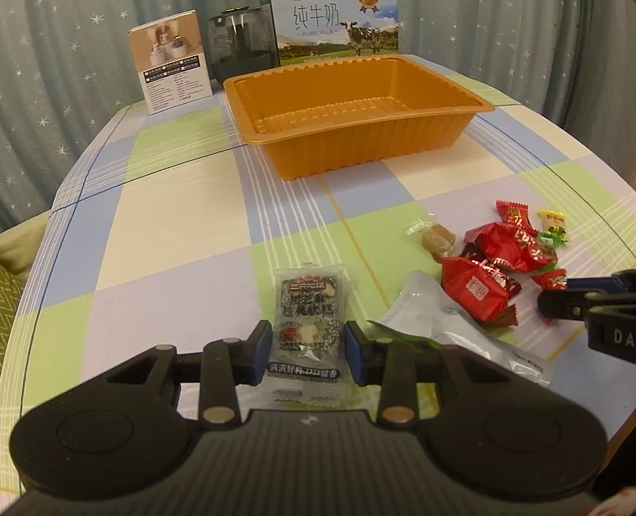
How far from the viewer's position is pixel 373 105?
0.405 meters

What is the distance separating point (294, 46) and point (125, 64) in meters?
0.463

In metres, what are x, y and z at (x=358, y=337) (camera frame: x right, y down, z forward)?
(0.016, 0.031, 0.118)

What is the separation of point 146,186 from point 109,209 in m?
0.052

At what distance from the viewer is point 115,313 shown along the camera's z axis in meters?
0.200

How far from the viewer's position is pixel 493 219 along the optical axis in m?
0.244

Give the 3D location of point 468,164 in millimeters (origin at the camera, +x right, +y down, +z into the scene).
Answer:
(169, -104, 303)

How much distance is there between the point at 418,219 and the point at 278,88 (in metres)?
0.273

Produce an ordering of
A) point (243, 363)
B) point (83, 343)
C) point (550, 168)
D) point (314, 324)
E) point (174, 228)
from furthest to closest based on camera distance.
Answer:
1. point (550, 168)
2. point (174, 228)
3. point (83, 343)
4. point (314, 324)
5. point (243, 363)

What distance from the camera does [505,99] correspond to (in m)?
0.450

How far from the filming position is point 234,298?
206mm

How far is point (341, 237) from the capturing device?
0.783ft

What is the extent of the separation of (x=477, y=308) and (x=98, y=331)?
0.868 feet

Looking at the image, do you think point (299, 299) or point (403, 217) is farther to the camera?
point (403, 217)

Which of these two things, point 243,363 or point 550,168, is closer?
point 243,363

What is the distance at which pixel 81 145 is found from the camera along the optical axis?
65.9 cm

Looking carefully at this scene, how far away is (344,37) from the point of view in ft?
1.680
